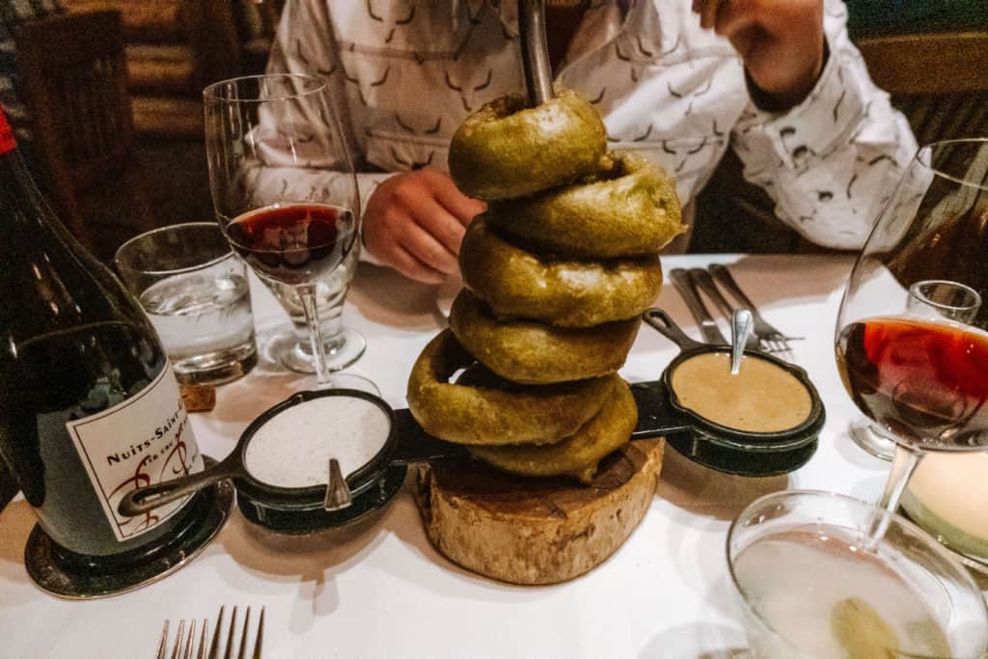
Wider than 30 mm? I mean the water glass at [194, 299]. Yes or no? yes
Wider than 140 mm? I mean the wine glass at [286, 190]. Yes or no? no
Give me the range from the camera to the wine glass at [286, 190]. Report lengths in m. 0.567 m
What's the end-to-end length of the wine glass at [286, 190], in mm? 205 mm
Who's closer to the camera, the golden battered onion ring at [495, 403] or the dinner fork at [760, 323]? the golden battered onion ring
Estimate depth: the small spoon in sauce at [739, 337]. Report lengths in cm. 56.4 cm
